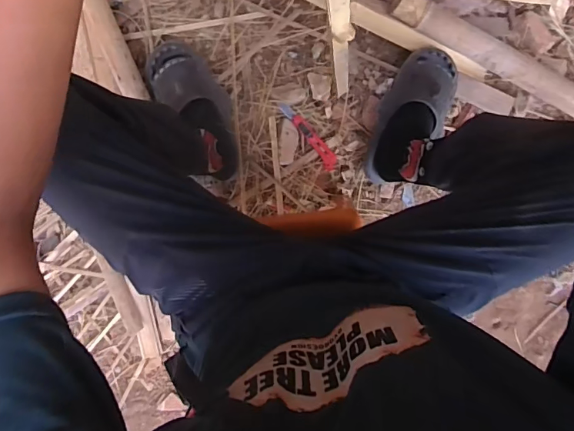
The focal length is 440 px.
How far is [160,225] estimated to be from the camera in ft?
1.77

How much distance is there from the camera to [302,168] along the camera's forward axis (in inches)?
37.19

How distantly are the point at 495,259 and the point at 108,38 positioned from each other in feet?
2.44

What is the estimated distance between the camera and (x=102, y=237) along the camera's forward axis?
0.51 metres

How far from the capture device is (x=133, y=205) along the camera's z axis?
0.52 m

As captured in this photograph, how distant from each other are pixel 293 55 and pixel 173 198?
20.62 inches

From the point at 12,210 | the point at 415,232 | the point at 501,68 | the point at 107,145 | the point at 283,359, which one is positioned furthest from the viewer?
the point at 501,68

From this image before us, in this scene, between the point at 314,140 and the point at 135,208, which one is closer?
the point at 135,208

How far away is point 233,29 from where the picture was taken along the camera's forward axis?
892 mm

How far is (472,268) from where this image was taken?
553 mm

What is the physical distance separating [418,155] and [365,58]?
0.25 metres

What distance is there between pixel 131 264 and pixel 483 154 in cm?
51.4

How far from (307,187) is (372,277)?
0.40 meters

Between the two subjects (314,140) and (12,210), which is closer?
(12,210)

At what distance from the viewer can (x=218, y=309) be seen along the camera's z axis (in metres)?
0.59

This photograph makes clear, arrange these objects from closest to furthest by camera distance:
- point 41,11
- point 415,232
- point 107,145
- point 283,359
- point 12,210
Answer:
1. point 41,11
2. point 12,210
3. point 283,359
4. point 107,145
5. point 415,232

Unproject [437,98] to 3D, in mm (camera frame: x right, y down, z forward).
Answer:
(289, -224, 838)

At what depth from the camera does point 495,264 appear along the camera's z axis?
0.54 meters

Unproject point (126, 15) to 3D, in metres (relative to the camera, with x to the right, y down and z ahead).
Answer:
(-0.322, -0.402, 0.875)

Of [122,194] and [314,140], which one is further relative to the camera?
[314,140]

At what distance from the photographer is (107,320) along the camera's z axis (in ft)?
3.19

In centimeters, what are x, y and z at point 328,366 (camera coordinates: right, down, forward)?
(3.9, 13.9, 40.1)

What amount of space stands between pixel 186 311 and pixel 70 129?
280 millimetres
